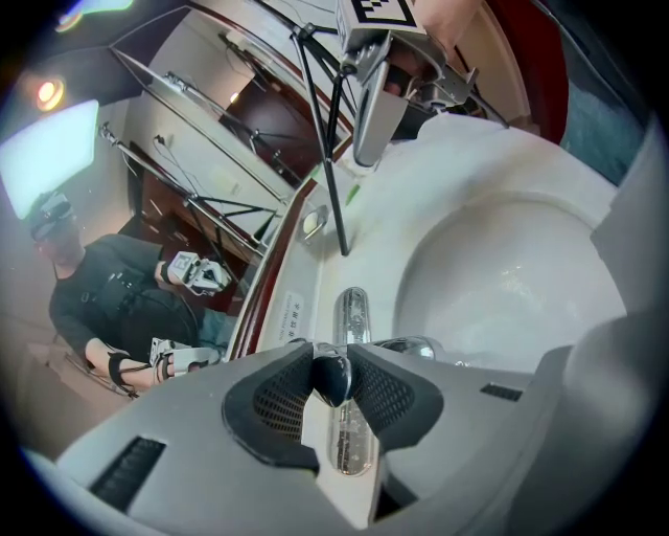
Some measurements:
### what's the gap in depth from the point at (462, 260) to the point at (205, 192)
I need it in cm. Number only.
49.4

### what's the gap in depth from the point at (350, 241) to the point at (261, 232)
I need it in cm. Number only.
56.2

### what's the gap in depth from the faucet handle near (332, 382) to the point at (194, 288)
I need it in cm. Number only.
30.5

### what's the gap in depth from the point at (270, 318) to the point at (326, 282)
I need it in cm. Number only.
10.9

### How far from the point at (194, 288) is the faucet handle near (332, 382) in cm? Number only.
52.4

